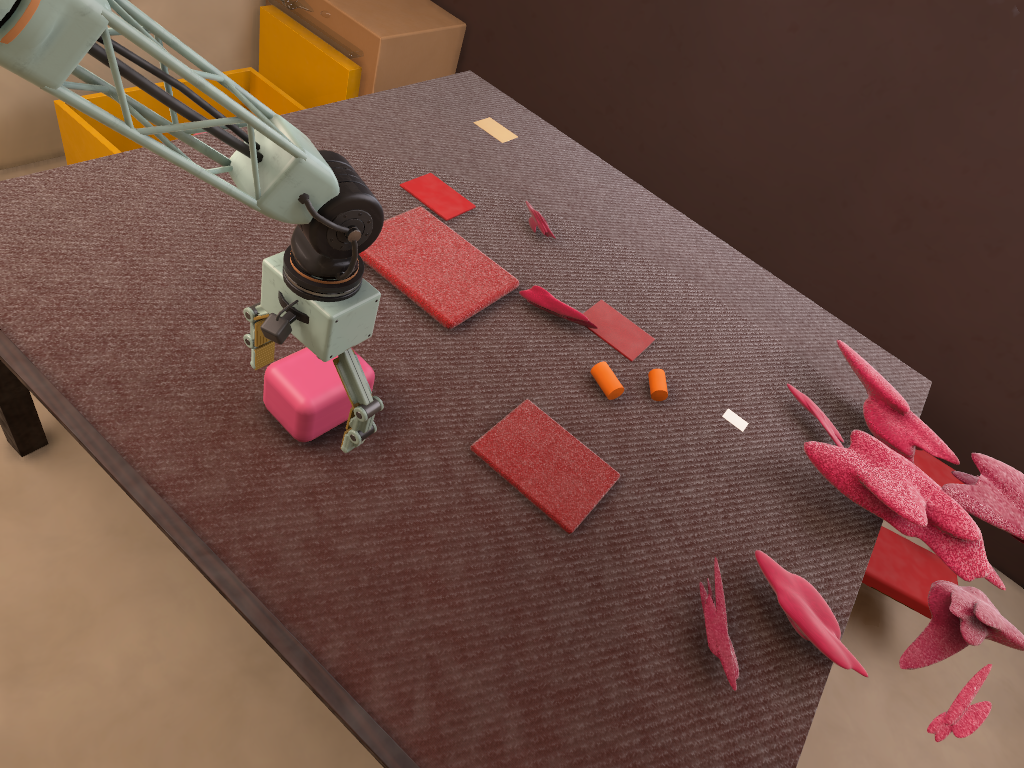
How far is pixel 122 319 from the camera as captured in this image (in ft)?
4.121

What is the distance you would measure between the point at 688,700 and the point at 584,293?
3.337 feet

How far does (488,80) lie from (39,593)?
8.473ft

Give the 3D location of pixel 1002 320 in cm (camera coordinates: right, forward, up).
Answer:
(167.7, 223.9, 21.7)

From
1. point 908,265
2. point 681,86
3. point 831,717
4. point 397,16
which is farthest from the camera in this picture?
point 397,16

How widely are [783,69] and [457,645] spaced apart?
2.204 m

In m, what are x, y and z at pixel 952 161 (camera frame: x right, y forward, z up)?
(1.421, 2.114, 0.718)

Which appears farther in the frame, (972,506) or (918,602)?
(918,602)

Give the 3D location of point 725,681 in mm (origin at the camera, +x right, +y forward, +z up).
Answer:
(372, 1142, -518)

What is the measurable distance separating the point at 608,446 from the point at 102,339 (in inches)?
39.88

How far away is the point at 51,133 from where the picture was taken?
2510mm

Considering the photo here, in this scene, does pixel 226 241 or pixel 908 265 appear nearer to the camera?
pixel 226 241

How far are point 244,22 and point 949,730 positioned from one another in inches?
132.77

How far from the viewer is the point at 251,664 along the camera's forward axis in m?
1.628

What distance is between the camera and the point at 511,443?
4.349 feet

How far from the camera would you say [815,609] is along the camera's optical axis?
122.2 centimetres

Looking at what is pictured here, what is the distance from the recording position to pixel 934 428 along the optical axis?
254.5 cm

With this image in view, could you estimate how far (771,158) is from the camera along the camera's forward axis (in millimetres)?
2435

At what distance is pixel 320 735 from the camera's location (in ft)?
5.163

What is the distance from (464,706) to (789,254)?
7.189 ft

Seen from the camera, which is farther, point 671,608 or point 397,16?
point 397,16

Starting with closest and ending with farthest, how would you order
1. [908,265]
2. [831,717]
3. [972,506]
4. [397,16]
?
1. [972,506]
2. [831,717]
3. [908,265]
4. [397,16]

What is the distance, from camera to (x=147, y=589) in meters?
1.668
